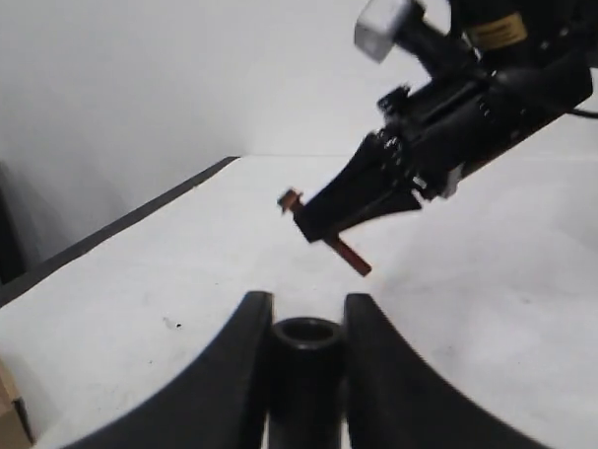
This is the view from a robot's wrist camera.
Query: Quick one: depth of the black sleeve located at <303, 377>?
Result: Roughly 10.4cm
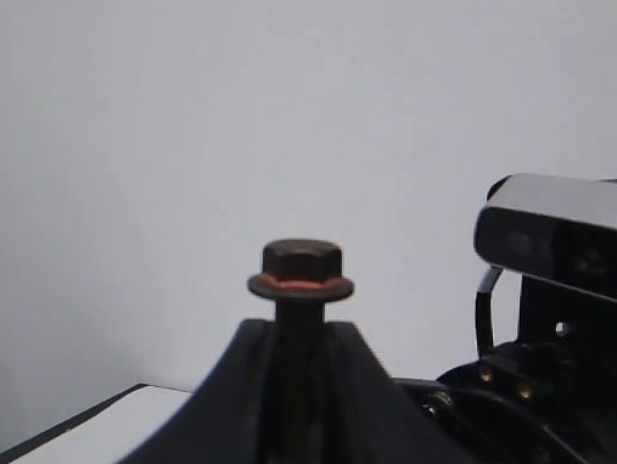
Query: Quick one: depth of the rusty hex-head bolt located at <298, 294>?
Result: Roughly 11.1cm
